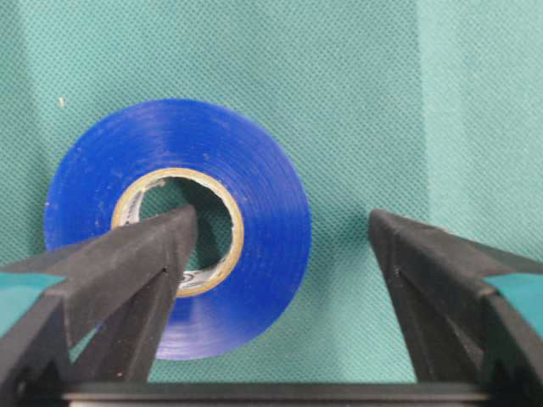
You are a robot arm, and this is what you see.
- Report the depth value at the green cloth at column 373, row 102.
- ~6.5 in
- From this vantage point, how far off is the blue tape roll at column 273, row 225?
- ~6.0 in
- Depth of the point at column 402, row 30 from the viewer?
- ~6.3 in
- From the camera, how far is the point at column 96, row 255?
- ~4.5 in
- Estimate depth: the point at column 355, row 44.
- ~6.4 in
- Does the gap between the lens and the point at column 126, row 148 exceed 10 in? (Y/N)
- N
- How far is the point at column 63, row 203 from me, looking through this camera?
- ~5.9 in
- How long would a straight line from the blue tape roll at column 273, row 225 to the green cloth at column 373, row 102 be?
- ~1.9 in
